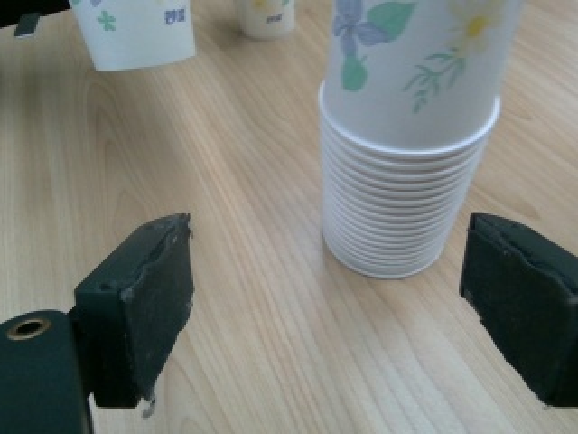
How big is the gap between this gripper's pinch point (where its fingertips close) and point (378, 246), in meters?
0.087

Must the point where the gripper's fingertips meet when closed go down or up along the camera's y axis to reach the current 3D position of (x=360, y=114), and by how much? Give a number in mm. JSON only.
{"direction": "up", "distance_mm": 45}

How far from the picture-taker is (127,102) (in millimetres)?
334

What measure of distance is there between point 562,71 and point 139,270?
36.8 cm

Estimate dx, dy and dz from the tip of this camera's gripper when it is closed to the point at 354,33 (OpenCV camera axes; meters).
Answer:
(0.010, -0.066, 0.010)

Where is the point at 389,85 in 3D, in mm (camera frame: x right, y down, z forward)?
(32, -42, 126)

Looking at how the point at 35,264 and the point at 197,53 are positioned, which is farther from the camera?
the point at 197,53

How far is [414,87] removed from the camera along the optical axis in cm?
12.3

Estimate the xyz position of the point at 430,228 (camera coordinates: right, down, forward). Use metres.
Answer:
(0.066, 0.006, 0.182)

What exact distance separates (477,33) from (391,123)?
0.037m

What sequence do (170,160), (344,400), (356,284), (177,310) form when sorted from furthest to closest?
(170,160) → (356,284) → (344,400) → (177,310)

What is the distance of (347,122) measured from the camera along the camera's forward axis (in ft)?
0.480

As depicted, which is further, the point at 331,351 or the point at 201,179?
the point at 201,179

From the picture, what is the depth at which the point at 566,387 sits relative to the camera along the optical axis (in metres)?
0.069

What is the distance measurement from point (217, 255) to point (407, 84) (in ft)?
0.495

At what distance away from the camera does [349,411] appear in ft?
0.580

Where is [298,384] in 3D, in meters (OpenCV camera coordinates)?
(0.005, 0.080, 0.186)

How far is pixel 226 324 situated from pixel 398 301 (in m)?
0.091

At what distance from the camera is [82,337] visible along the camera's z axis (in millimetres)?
68

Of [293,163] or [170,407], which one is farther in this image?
[293,163]

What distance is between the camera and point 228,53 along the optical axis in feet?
1.204

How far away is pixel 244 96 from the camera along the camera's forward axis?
12.77 inches

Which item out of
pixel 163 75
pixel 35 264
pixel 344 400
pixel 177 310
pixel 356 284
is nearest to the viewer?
pixel 177 310

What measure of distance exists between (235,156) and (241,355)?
0.468 ft

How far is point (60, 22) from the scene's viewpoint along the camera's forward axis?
431 millimetres

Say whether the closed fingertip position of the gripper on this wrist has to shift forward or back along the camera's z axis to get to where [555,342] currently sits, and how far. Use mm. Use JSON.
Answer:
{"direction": "back", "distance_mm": 44}

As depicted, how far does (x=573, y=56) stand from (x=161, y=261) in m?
0.385
